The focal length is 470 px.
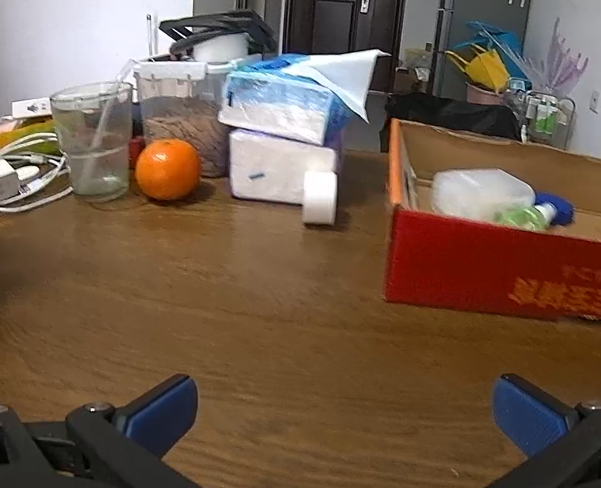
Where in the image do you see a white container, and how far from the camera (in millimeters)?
[480, 189], 398 millimeters

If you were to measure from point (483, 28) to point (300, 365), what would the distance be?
266.2 centimetres

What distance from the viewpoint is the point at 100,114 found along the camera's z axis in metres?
0.404

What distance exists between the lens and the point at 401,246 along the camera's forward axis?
0.949 ft

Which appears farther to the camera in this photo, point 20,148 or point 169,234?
point 20,148

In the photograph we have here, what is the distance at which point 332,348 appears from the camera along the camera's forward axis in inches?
10.80

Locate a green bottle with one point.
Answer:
(526,217)

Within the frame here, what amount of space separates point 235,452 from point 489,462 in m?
0.126

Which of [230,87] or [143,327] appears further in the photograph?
[230,87]

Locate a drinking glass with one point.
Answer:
(92, 139)

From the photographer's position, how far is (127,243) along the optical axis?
0.371m

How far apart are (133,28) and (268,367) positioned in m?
2.780

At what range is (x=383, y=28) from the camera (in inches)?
167.74

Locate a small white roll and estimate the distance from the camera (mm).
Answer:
(319,196), 388 mm

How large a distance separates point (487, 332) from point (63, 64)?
3.147 m

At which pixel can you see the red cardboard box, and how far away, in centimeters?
[554, 279], 28.0 centimeters

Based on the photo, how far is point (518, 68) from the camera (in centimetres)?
221.1

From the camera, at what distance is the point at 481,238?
27.5 centimetres

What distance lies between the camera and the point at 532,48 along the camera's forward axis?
7.855ft

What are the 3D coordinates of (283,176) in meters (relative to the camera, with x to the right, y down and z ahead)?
(-0.016, -0.062, 0.427)

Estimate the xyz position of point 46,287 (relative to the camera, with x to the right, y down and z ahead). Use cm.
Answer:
(-19.3, 3.0, 31.3)

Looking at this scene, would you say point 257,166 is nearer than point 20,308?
No
